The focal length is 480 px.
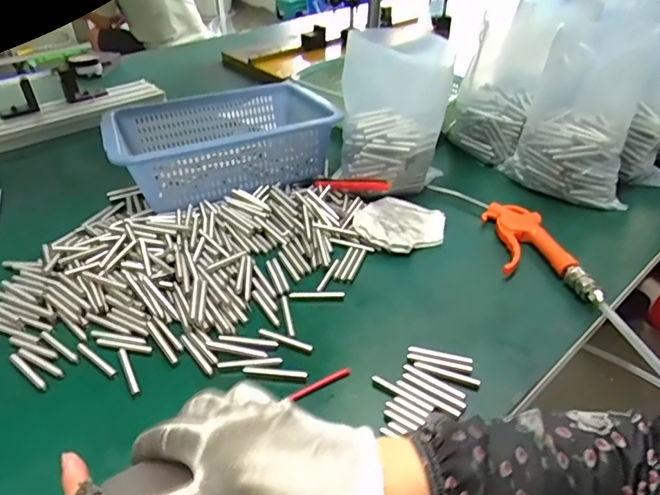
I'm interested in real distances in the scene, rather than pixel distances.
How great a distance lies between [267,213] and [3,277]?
312mm

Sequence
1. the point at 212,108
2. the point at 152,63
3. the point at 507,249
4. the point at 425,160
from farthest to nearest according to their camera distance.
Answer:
the point at 152,63 > the point at 212,108 > the point at 425,160 > the point at 507,249

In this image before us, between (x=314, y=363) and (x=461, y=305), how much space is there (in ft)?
0.57

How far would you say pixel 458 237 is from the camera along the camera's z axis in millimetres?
602

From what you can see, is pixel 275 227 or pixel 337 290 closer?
pixel 337 290

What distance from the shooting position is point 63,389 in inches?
16.91

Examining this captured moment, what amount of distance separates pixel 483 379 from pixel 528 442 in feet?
0.53

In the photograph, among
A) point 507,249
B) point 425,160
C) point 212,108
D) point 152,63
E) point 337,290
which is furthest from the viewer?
point 152,63

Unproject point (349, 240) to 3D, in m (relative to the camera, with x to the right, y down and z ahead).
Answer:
(0.024, -0.009, 0.596)

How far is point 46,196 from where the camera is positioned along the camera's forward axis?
0.74 m

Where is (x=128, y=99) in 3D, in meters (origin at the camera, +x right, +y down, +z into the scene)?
(-0.406, -0.298, 0.959)

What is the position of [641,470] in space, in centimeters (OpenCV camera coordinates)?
(16.8, 12.1, 25.8)

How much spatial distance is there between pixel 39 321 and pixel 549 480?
481 mm

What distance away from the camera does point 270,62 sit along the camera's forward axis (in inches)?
45.31

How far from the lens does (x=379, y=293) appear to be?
0.53 metres

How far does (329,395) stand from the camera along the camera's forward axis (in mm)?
424

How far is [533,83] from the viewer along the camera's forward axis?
2.341 feet

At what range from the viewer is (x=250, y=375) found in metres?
0.43

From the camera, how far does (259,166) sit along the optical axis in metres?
0.75

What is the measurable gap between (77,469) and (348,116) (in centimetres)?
52.8

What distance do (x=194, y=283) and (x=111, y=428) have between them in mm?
161

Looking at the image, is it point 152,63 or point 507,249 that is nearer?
point 507,249

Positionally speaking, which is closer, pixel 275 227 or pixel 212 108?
pixel 275 227
